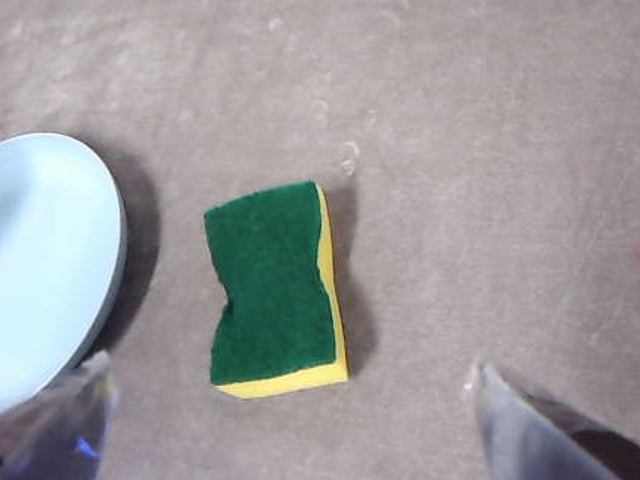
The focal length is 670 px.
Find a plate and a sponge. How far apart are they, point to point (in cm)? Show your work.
Plate: pixel (5, 269), depth ≈ 45.9 cm
Sponge: pixel (277, 344), depth ≈ 32.3 cm
Difference in the image plane ≈ 19.0 cm
Depth difference = 45.9 - 32.3 = 13.6 cm
Distance = √(difference in the image plane² + depth difference²) = √(19.0² + 13.6²) = 23.4 cm
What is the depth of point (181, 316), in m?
0.392
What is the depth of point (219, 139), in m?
0.433
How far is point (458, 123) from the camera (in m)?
0.366
